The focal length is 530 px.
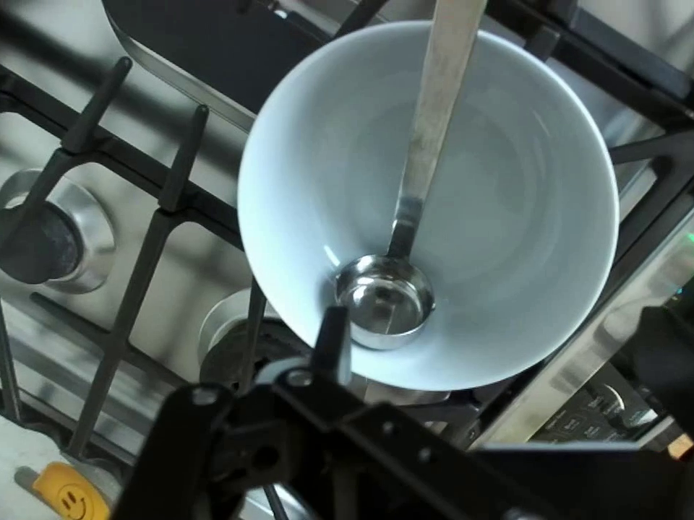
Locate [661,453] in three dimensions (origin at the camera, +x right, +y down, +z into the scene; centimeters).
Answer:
(5.6, 3.4, 9.0)

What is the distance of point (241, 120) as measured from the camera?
383 millimetres

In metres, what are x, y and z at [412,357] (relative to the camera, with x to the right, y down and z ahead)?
(0.036, 0.053, 0.287)

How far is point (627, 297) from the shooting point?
0.319 meters

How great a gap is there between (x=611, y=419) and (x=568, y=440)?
3.5 cm

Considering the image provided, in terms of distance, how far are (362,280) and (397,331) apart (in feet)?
0.113

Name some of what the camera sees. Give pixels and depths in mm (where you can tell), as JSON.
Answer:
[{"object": "bowl", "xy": [515, 217]}, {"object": "serve spoon", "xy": [431, 123], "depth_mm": 218}]

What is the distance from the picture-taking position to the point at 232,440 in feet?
0.355

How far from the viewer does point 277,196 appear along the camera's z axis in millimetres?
279

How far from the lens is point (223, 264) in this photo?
1.535 ft

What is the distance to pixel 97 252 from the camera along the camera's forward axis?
1.501ft

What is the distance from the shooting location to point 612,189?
0.208 meters

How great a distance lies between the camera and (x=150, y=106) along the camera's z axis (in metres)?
0.399

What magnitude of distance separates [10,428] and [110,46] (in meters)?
0.383

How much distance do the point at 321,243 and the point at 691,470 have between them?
24.3cm

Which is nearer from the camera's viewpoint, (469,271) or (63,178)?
(469,271)

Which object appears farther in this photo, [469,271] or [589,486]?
[469,271]

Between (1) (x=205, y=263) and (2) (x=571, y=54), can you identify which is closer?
(2) (x=571, y=54)
